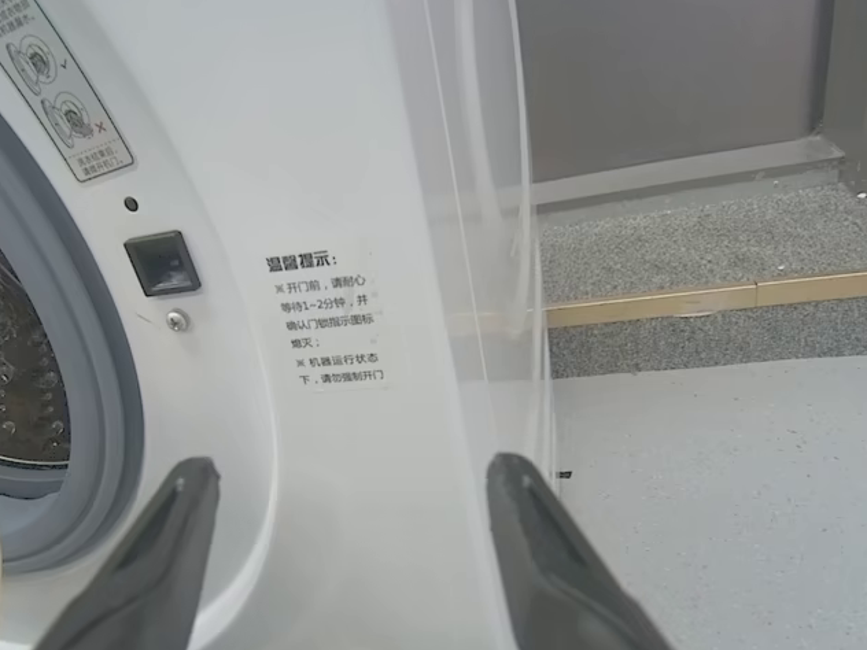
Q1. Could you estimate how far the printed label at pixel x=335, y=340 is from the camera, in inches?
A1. Depth: 8.7 in.

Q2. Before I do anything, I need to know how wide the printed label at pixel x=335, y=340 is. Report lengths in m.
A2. Looks like 0.036 m.

